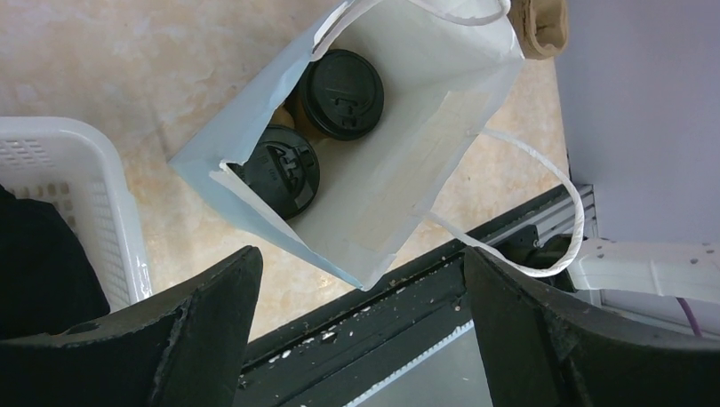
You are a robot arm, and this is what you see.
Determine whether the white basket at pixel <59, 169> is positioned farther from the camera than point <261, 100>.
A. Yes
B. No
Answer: A
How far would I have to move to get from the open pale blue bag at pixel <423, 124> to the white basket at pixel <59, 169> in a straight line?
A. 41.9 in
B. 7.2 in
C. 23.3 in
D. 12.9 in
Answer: D
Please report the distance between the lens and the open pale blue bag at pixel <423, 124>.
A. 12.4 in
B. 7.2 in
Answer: A
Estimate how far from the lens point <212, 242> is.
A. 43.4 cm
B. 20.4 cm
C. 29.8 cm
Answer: A
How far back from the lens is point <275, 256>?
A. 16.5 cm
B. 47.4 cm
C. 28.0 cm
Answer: B
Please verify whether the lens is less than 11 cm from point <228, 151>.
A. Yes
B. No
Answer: B
